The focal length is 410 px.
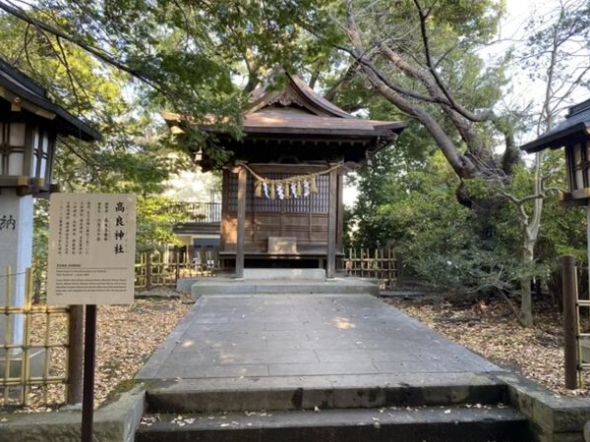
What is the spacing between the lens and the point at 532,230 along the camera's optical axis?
6941 mm

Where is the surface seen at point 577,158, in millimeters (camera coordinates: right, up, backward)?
(3460, 764, -4967)

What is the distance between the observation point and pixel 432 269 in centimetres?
808

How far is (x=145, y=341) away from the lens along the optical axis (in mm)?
6081

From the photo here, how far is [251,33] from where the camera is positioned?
18.7 ft

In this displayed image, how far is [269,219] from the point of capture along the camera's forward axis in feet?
37.2

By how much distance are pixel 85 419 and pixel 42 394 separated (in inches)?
41.7

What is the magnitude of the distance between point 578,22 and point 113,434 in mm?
8973

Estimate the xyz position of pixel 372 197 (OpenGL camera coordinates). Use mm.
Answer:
(3383, 1013, -17827)

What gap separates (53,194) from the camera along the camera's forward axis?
281cm

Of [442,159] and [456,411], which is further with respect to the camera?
[442,159]

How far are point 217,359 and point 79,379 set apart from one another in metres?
1.68

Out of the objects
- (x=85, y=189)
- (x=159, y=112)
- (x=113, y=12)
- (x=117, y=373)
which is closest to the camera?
(x=117, y=373)

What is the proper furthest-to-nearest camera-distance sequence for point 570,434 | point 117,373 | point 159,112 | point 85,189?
point 159,112
point 85,189
point 117,373
point 570,434

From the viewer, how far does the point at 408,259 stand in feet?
32.2

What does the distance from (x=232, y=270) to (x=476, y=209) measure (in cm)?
670

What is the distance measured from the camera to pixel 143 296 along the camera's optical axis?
1072 centimetres

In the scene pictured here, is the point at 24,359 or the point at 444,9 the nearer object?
the point at 24,359

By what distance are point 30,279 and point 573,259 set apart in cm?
468

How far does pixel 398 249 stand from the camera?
10432mm

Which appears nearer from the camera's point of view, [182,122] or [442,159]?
[182,122]

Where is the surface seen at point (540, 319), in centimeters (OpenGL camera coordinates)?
(461, -186, -763)

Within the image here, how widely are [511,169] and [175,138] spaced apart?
24.6 feet
